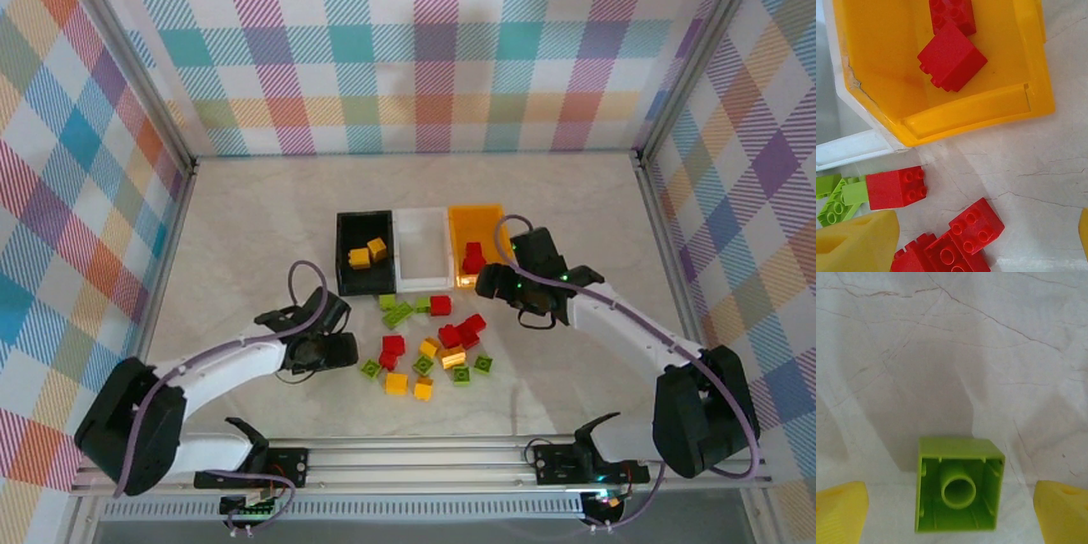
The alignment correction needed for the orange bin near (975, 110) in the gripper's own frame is 1 cm left and 2 cm up.
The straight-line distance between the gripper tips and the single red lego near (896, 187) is 12 cm.
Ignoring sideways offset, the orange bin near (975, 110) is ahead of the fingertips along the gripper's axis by 8 cm.
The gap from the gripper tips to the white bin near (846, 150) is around 16 cm.
